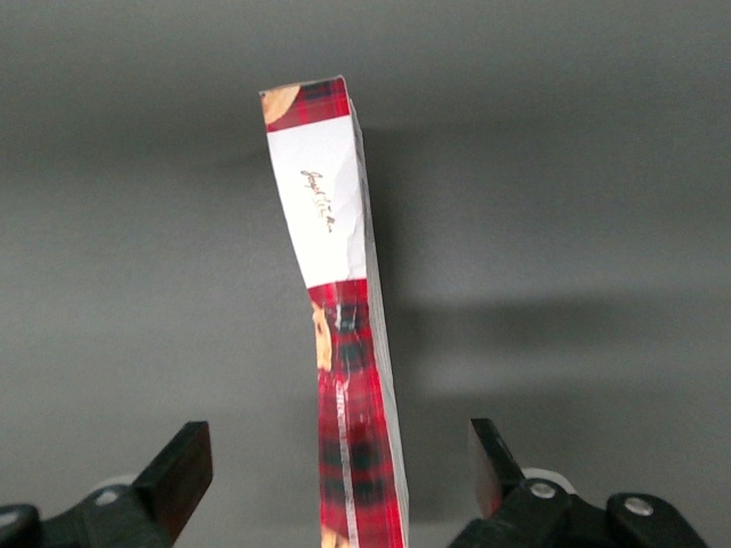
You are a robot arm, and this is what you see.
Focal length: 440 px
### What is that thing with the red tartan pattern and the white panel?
A long, slim box-like item

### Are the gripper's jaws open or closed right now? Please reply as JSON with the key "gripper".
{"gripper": "open"}

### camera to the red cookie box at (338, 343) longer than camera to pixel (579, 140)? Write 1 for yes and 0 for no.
0

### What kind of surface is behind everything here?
It is a plain, smooth grey surface with some soft shadows on it.

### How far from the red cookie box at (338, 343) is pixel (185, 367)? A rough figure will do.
151 mm

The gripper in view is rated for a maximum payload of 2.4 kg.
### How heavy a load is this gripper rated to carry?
The gripper is rated to carry up to 2.4 kg.

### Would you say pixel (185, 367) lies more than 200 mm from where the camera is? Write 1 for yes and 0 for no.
1

